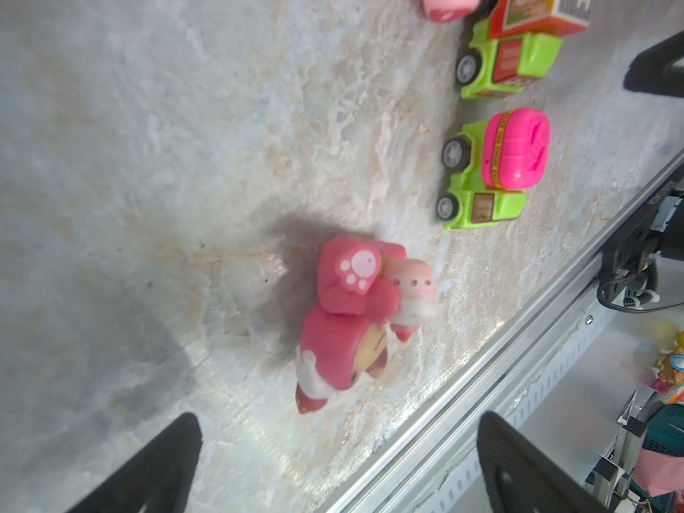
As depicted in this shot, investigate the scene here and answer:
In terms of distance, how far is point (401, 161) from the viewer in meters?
0.13

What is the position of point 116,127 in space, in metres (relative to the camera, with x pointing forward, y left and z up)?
(0.077, 0.060, 0.032)

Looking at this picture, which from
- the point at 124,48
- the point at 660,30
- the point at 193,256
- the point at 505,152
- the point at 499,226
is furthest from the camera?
the point at 660,30

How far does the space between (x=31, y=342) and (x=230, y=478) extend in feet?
0.30

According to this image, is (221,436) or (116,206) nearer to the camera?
(116,206)

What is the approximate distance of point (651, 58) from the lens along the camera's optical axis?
0.434ft

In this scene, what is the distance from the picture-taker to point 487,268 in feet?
0.60

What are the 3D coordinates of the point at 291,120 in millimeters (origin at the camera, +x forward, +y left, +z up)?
(99, 17, 43)

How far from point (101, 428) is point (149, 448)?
0.04m

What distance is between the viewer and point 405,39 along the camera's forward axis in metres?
0.11

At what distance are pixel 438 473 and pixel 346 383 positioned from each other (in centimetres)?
18.4

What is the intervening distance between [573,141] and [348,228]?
180 mm

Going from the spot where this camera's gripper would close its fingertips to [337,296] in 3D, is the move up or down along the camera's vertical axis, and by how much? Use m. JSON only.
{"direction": "up", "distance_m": 0.041}

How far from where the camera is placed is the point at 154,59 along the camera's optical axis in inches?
3.04

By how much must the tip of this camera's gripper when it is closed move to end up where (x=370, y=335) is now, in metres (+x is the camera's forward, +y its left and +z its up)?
(0.004, -0.011, 0.028)

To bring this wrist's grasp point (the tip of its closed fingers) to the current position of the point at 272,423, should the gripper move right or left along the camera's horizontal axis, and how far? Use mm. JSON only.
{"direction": "left", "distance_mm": 30}

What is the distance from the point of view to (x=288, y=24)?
0.299ft

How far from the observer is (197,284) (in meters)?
0.10

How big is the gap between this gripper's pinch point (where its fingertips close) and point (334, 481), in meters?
0.10

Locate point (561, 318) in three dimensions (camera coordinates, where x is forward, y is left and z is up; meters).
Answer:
(0.267, -0.203, -0.054)

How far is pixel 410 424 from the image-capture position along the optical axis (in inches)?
7.44

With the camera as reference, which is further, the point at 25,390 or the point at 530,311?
the point at 530,311

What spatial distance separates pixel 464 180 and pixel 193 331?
0.13 metres

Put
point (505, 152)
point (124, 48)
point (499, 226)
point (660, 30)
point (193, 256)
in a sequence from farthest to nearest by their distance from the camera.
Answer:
1. point (660, 30)
2. point (499, 226)
3. point (505, 152)
4. point (193, 256)
5. point (124, 48)

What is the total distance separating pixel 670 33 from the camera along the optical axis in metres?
0.22

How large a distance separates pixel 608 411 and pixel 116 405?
2.119ft

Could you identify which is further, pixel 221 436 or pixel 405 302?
pixel 221 436
